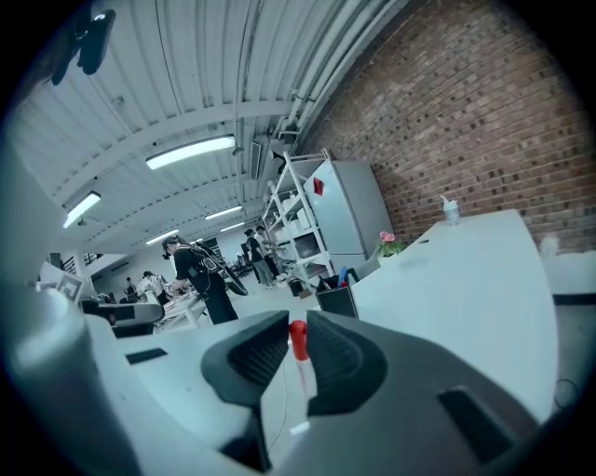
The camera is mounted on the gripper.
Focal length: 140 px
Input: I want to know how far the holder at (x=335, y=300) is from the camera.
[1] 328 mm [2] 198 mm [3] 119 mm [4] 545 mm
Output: 1
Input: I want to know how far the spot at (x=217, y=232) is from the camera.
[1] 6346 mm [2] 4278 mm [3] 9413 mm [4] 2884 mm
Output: 2
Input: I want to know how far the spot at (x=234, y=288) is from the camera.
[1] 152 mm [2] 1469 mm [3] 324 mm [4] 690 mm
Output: 2
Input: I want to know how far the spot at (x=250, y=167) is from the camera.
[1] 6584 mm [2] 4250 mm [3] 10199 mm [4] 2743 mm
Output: 4
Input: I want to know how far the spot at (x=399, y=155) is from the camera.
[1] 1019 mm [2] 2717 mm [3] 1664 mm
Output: 1
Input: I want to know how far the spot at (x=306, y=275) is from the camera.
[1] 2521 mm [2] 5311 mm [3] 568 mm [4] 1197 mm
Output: 1
